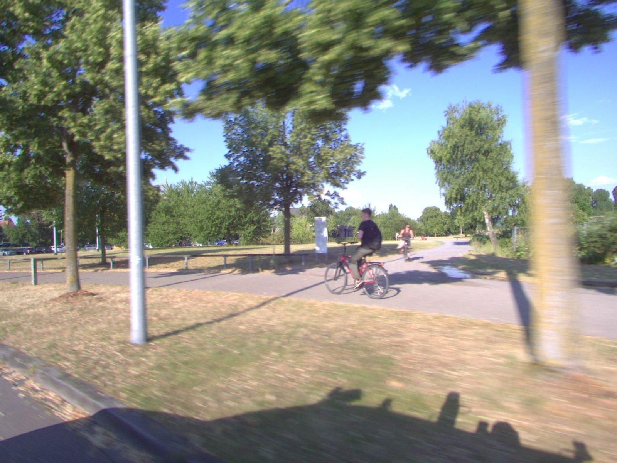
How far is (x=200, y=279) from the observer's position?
1302cm

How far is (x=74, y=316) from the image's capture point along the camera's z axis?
750 centimetres

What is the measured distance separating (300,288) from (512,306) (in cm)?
509

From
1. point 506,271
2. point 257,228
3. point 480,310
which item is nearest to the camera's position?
point 480,310

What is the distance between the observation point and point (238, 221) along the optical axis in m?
46.1

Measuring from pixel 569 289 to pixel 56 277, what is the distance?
58.6 feet

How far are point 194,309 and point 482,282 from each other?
709 centimetres

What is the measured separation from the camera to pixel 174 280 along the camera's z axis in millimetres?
13093

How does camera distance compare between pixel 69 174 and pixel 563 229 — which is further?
pixel 69 174

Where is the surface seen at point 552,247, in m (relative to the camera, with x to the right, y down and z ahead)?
(2.05, 0.13, 3.14)

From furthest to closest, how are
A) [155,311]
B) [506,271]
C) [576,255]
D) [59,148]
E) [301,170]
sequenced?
[301,170], [506,271], [59,148], [155,311], [576,255]

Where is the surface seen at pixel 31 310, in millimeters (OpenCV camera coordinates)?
(-5801, 1583, 8010)

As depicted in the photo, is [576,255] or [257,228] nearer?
[576,255]

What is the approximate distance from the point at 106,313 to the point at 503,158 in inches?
1129

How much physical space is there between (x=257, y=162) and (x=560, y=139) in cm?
1236

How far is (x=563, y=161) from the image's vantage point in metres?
3.21

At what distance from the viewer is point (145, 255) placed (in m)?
5.40

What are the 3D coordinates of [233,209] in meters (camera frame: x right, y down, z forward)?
(-8.91, -2.52, 45.21)

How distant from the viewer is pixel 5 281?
14.6 metres

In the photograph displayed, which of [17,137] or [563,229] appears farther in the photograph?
[17,137]

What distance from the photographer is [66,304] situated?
851cm

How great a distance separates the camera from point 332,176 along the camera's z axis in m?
15.7

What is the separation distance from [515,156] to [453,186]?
6.27m
